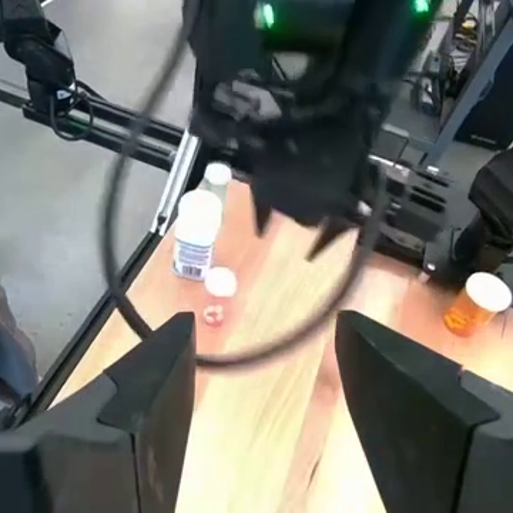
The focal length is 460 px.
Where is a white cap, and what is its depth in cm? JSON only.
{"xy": [488, 289], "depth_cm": 48.4}
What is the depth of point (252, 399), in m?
0.40
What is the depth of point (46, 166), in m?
1.83
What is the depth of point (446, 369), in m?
0.07
